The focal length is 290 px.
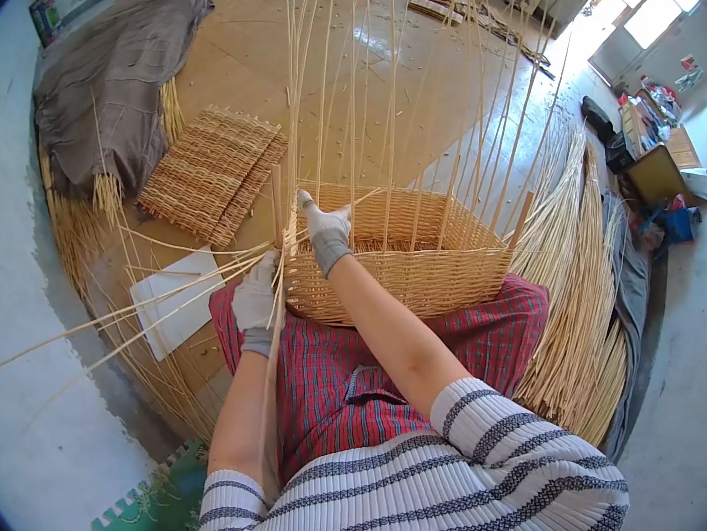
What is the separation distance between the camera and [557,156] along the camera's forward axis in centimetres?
128.2

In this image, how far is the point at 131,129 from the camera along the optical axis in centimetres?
80.8

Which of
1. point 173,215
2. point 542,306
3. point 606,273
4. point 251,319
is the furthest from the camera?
point 606,273

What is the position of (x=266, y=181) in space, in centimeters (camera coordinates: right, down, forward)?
(-30.5, -29.2, 94.9)

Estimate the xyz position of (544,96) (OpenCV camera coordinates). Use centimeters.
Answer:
(133.2, -118.7, 142.9)

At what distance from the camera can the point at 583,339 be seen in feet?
2.873

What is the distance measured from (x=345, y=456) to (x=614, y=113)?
3594 mm

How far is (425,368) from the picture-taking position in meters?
0.335

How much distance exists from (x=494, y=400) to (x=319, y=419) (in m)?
0.325

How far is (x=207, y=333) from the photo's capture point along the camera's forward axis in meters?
0.799

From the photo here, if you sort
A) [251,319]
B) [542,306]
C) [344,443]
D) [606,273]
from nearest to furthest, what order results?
[344,443]
[251,319]
[542,306]
[606,273]

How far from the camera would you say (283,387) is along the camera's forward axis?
463 millimetres

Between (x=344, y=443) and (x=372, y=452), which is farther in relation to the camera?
(x=344, y=443)

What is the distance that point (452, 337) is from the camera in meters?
0.576

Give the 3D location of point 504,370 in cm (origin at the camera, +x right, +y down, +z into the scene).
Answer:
(30.4, 21.5, 49.9)

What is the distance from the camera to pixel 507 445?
0.192 meters

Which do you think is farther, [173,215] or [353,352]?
[173,215]

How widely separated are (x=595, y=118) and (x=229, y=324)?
2772mm

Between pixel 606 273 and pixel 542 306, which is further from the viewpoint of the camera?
pixel 606 273

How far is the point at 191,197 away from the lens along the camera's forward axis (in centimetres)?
84.3

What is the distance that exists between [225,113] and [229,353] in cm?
94.7

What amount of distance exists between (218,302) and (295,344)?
0.192 m

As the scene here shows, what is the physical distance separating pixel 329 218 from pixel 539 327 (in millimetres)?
493
